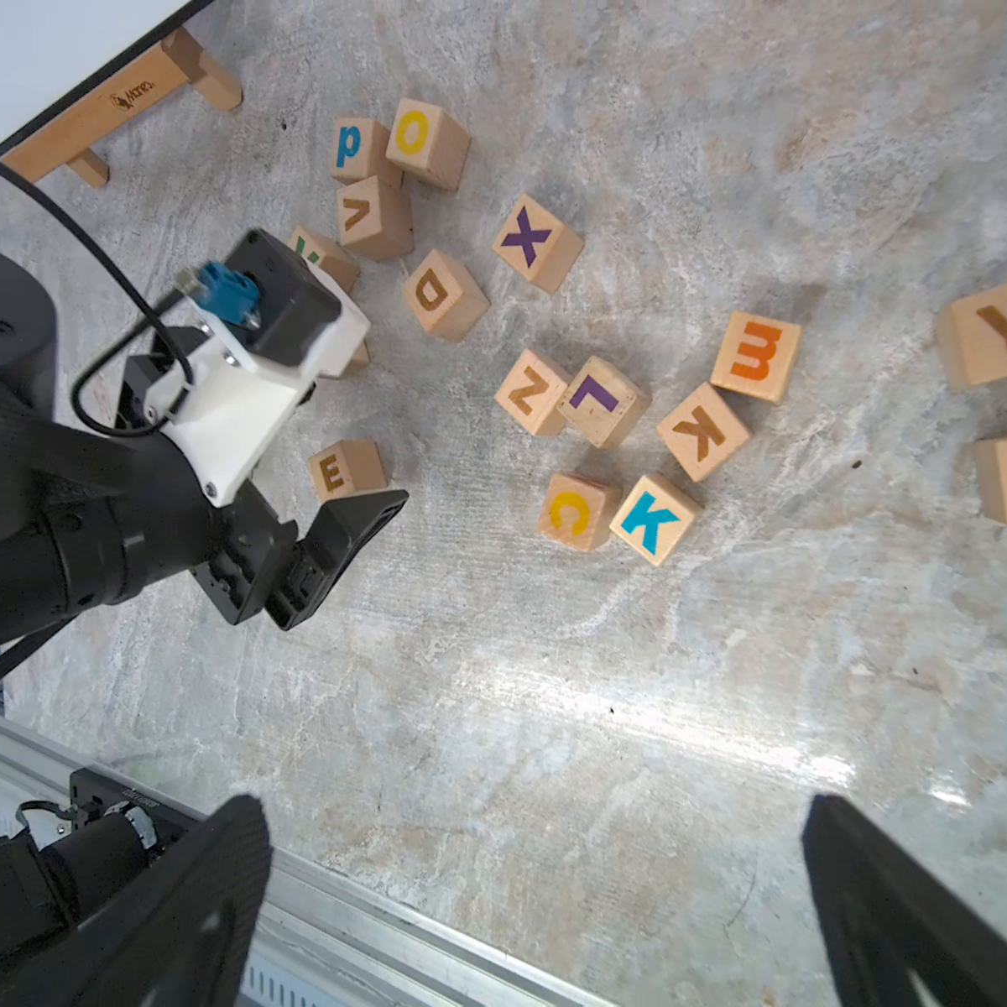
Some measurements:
[request] Viewing this image upside down (turned, not mirrored), which side of the plain wooden cube at [998, 330] is the light-wood letter block at [657, 515] on, right or left?
[reply] right
[request] Tracing a straight line with your finger from the light-wood letter block at [657, 515] toward the plain wooden cube at [998, 330], do you move left or right?
[reply] right
